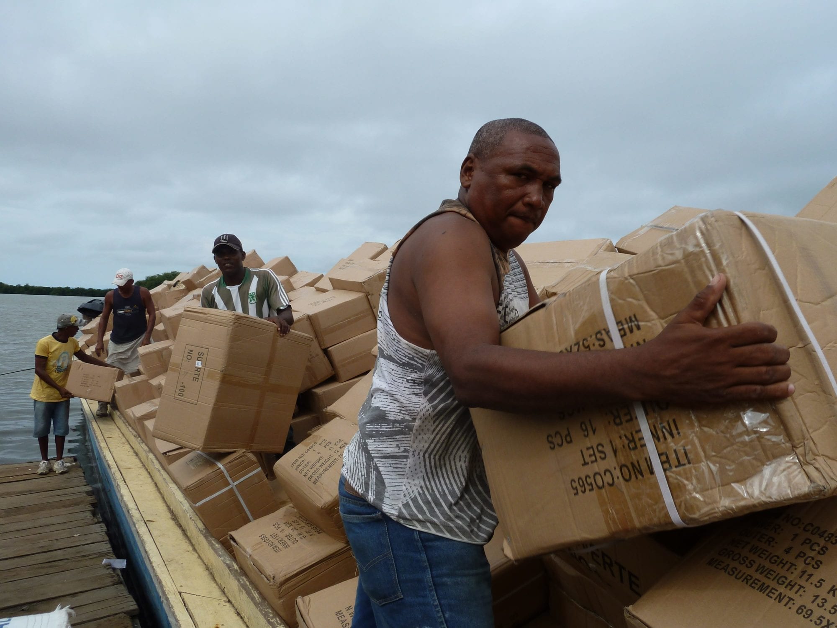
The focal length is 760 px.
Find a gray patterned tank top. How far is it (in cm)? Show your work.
Location: (426, 429)
Opposite edges: (413, 527), (453, 201)
Size in the image = sqrt((453 - 413)^2 + (527 - 201)^2) = 328 px
Actual size: about 65.8 cm
Depth = focal length * actual size / size in the image = 760 * 65.8 / 328 = 152.5 cm
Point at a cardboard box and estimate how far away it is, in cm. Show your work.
Location: (231, 382)
Opposite edges: (170, 441), (298, 332)
Size in the image = sqrt((298 - 170)^2 + (441 - 332)^2) = 168 px
Actual size: about 78.5 cm
Depth = focal length * actual size / size in the image = 760 * 78.5 / 168 = 355.1 cm
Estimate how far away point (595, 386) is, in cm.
119.6
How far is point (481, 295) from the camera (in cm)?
131.4
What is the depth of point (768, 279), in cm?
114.8
